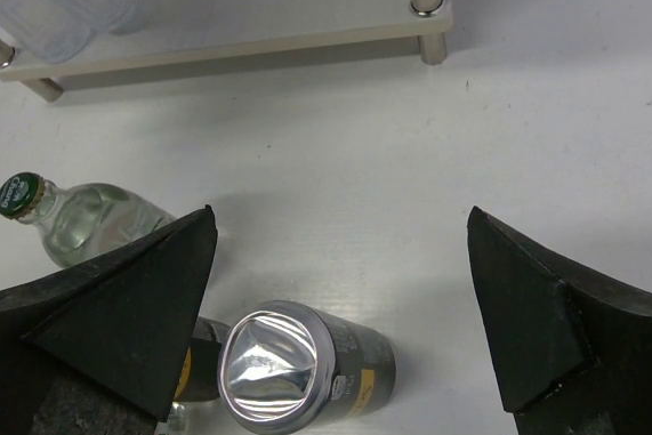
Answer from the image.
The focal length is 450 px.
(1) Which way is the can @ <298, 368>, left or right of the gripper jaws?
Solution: Left
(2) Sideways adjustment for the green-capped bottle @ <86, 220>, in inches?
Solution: Left 6.3 in
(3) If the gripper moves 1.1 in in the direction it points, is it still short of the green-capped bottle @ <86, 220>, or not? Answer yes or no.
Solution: Yes
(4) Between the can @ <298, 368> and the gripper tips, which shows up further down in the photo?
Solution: The can @ <298, 368>
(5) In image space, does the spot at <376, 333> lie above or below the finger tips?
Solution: Below
